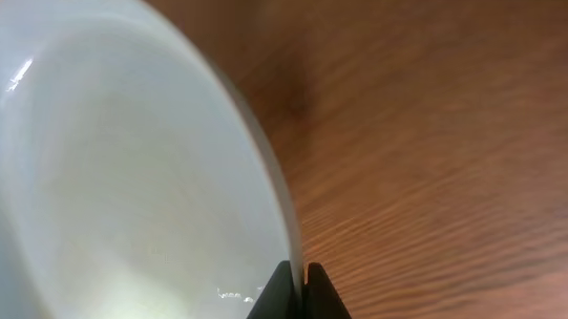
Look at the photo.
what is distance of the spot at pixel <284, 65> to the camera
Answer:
About 8.9 inches
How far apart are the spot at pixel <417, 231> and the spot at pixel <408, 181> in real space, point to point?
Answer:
About 1.2 inches
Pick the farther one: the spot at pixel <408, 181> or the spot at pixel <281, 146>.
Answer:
The spot at pixel <281, 146>
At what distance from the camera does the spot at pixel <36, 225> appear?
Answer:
About 6.6 inches
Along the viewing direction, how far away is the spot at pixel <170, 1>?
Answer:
About 10.6 inches
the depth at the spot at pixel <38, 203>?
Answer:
About 6.5 inches
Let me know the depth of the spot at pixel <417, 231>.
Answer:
About 7.6 inches
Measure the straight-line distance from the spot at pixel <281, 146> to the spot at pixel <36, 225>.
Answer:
About 5.5 inches
